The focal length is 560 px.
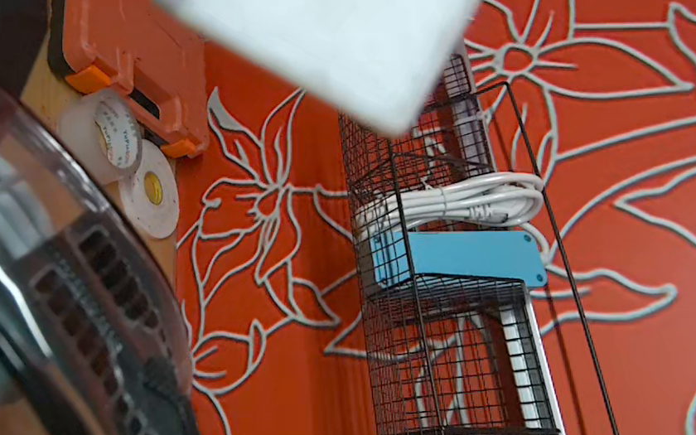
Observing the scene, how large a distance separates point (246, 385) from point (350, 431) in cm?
13.5

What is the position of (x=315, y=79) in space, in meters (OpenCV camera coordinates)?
(-0.004, -0.014, 0.059)

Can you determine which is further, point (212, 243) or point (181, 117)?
point (212, 243)

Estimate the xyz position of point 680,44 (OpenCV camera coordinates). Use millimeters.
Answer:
(326, -167, 670)

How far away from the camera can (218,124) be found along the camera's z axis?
0.834m

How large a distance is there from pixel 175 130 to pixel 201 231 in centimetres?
14.7

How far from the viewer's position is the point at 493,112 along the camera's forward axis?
707 mm

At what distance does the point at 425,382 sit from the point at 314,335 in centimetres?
13.4

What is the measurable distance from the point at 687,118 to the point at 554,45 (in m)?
0.150

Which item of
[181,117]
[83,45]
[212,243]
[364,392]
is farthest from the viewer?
[212,243]

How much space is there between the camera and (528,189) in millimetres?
578

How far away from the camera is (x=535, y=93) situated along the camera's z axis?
2.297ft

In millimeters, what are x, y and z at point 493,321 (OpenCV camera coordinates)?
(136, 97, 619)

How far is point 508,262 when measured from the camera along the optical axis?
0.558 metres

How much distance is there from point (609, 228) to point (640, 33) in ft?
0.690

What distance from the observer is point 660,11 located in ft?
2.262

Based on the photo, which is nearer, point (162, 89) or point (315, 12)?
point (315, 12)

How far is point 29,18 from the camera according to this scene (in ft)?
0.310

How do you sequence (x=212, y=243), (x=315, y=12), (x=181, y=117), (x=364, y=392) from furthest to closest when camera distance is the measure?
1. (x=212, y=243)
2. (x=181, y=117)
3. (x=364, y=392)
4. (x=315, y=12)

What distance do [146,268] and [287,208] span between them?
2.180 ft

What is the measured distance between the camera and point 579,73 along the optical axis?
69.1 centimetres

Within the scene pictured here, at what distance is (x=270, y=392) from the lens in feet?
2.203
